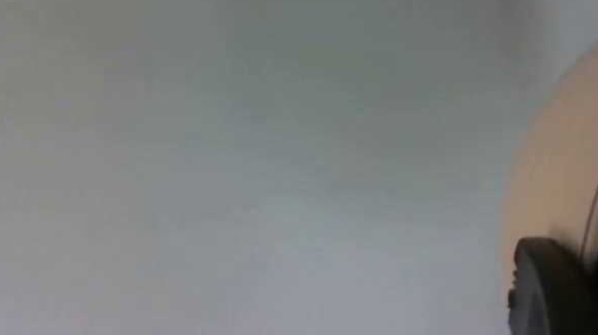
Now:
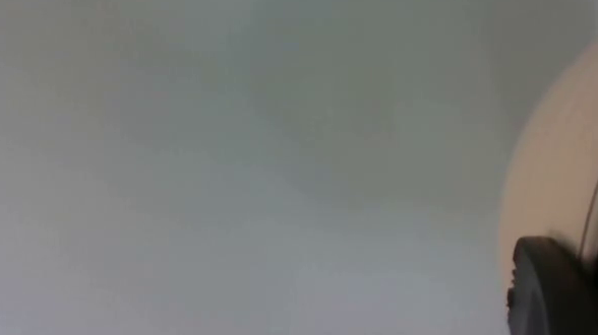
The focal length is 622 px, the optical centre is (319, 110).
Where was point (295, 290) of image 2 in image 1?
out of view
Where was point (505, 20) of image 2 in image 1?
out of view
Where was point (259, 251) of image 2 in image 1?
out of view
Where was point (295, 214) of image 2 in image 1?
out of view
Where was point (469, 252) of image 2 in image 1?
out of view
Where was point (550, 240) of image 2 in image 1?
on the gripper
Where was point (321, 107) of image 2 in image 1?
out of view
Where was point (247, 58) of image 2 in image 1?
out of view
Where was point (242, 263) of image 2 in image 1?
out of view
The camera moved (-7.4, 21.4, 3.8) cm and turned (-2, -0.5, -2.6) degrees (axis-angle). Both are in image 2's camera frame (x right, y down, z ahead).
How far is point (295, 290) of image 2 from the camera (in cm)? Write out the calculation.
In image 1: out of view, so can't triangulate
Estimated depth ≈ 25.0 cm
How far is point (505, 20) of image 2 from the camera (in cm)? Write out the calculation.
In image 1: out of view, so can't triangulate
Estimated depth ≈ 25.8 cm
